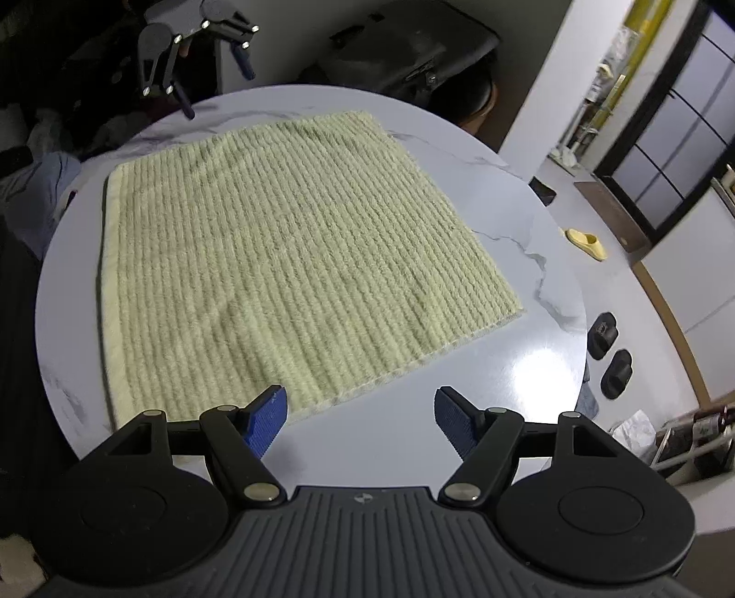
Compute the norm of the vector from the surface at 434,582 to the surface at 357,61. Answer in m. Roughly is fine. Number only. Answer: 0.90
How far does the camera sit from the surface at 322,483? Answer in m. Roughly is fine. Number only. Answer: 0.20
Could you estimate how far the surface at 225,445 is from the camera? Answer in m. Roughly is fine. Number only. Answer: 0.07
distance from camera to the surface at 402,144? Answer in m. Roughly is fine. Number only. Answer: 0.39
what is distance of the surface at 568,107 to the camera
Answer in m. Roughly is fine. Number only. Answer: 0.70
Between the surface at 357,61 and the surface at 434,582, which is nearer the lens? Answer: surface at 434,582
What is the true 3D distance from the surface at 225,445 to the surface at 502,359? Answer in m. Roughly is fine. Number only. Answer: 0.24
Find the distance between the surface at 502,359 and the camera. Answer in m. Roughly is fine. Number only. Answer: 0.27
